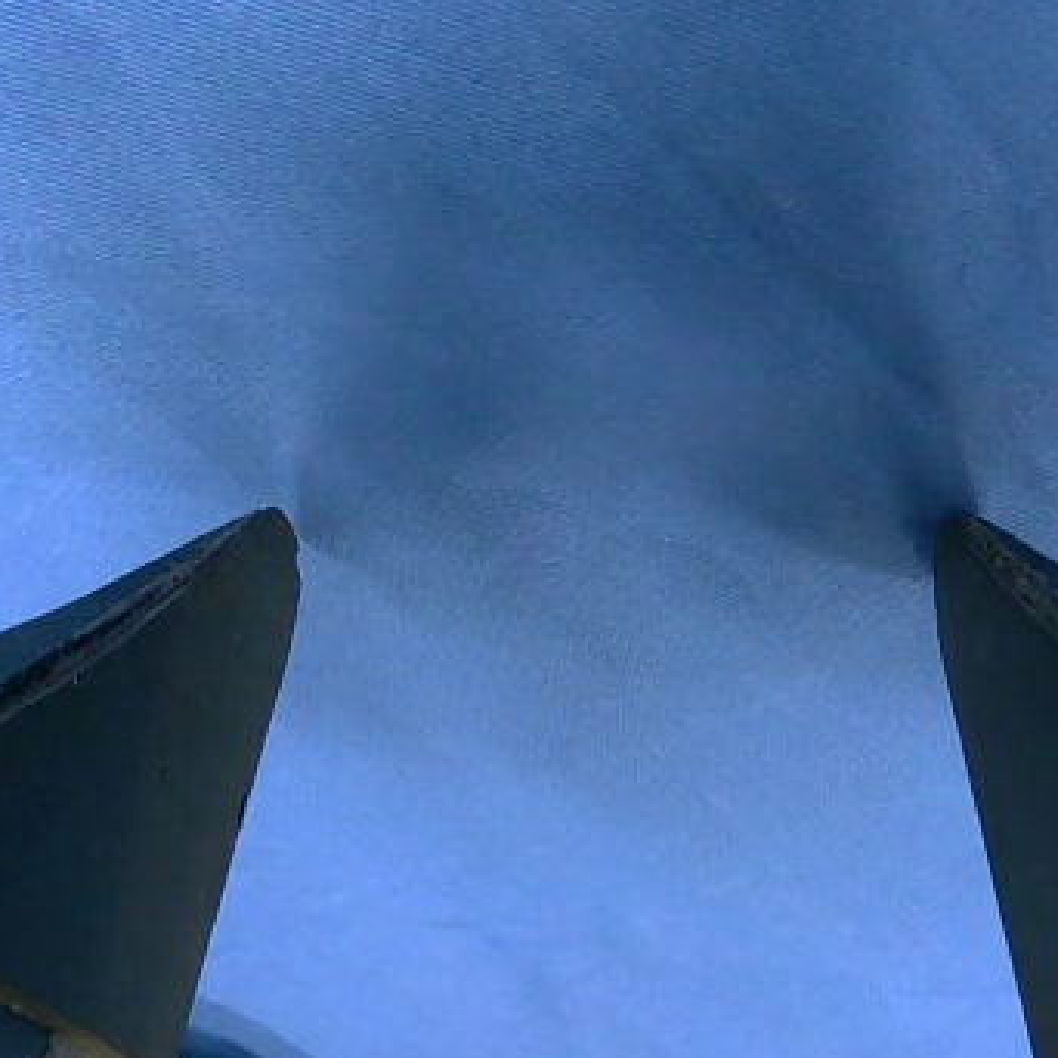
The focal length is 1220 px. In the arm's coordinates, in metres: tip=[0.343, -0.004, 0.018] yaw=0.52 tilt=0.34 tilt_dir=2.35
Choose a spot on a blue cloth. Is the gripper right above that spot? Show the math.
Blue cloth: pixel (620, 131)
Going straight down, the gripper lands at: (625, 505)
Offset right in the image ≈ 0.000 m
Offset up in the image ≈ 0.050 m
Image right, in the arm's axes = (cos(yaw), sin(yaw)) = (cos(0.52), sin(0.52)) = (0.868, 0.497)
Image up, in the arm's axes = (-sin(yaw), cos(yaw)) = (-0.497, 0.868)
Move = offset right × image right + offset up × image up = 0.000 × (0.868, 0.497) + 0.050 × (-0.497, 0.868) = (-0.025, 0.043) m
New position = tip + move = (0.343, -0.004) + (-0.025, 0.043) = (0.318, 0.039) m
Distance to move = √((-0.025)² + 0.043²) = 0.050 m
Lined up (within 0.02 m)? 0.050 ≥ 0.02, so no
